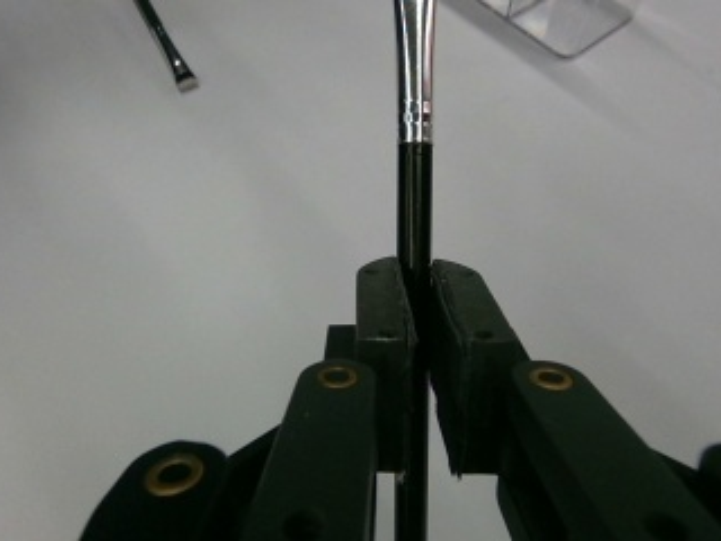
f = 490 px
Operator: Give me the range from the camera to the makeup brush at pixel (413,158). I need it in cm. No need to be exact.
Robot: Estimated at 9 cm.
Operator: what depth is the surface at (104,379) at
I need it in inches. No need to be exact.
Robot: Somewhere near 7 in.
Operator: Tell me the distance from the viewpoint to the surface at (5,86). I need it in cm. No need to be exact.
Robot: It's about 26 cm away.
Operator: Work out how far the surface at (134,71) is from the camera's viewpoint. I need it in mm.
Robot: About 259 mm.
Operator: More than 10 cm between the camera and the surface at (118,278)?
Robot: Yep
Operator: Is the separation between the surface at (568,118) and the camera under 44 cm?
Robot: Yep
